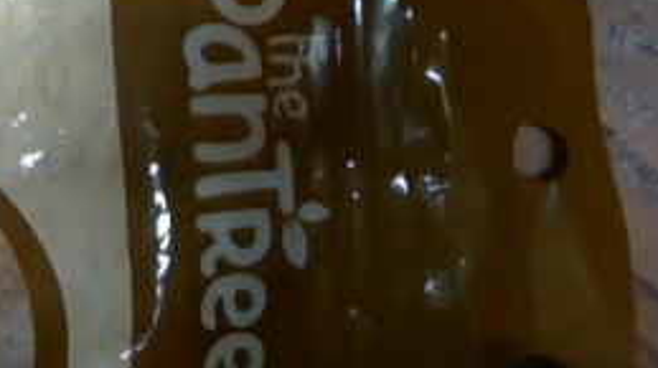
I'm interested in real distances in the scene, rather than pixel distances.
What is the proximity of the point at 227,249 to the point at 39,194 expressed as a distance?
2.4cm

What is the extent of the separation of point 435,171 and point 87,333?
4.7 centimetres

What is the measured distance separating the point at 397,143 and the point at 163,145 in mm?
29

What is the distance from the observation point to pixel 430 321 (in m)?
0.11

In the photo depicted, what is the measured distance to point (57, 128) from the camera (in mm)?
97

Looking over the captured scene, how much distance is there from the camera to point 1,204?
0.10 metres

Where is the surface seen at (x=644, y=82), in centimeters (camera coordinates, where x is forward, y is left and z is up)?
(12.0, -4.0, 1.4)

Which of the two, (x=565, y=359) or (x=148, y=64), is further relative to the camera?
(x=565, y=359)

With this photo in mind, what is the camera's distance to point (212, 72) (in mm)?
97

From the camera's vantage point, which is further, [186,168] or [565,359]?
[565,359]

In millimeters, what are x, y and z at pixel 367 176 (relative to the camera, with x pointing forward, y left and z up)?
(105, -4, 1)

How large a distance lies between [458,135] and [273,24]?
2.7 centimetres

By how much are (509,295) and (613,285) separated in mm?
17

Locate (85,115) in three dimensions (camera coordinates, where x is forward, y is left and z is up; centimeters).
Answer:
(9.7, 2.9, 0.8)

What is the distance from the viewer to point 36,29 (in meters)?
0.10

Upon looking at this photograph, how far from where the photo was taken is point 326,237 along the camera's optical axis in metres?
0.10

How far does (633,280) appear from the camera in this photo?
12.2 cm

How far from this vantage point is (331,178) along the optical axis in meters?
0.10

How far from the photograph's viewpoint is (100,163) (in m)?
0.10

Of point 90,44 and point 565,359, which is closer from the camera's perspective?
point 90,44
